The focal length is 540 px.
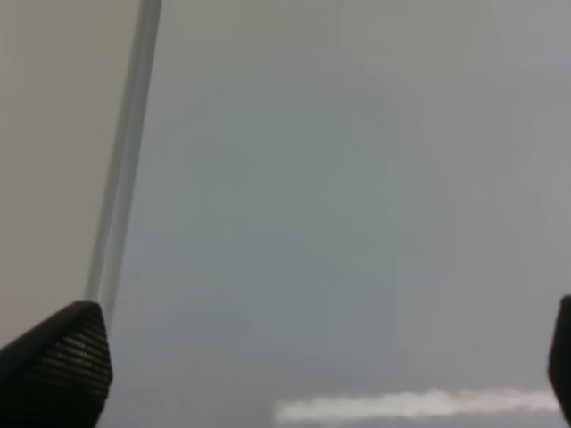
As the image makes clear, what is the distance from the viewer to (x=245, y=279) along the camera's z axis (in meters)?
0.447

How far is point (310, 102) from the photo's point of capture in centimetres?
49.2

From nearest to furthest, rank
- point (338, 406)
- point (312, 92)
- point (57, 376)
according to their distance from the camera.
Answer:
point (57, 376) → point (338, 406) → point (312, 92)

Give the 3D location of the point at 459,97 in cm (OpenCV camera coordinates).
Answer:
(15.2, -9.8, 47.4)

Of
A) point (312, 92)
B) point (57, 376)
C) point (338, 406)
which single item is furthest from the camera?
point (312, 92)

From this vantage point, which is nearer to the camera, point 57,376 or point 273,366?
point 57,376

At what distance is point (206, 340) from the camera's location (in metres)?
0.434

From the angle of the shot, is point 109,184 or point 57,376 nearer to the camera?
point 57,376

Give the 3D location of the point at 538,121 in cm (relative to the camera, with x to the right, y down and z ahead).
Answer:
(21.3, -7.5, 45.9)

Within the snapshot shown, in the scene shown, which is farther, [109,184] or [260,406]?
[109,184]

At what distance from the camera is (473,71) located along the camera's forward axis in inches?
18.95

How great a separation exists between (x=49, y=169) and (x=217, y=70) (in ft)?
0.585

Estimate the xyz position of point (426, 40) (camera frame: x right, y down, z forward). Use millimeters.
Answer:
(130, -156, 499)

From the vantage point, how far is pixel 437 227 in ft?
1.436

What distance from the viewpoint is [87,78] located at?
1.731 feet

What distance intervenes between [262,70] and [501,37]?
0.217 m

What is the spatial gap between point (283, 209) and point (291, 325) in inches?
3.82

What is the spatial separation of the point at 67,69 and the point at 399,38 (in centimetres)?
31.4

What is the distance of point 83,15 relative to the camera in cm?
54.2

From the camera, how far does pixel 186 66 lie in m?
0.524

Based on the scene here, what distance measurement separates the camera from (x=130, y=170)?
1.701 feet

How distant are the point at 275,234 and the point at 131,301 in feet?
0.433

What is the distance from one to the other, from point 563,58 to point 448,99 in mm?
107
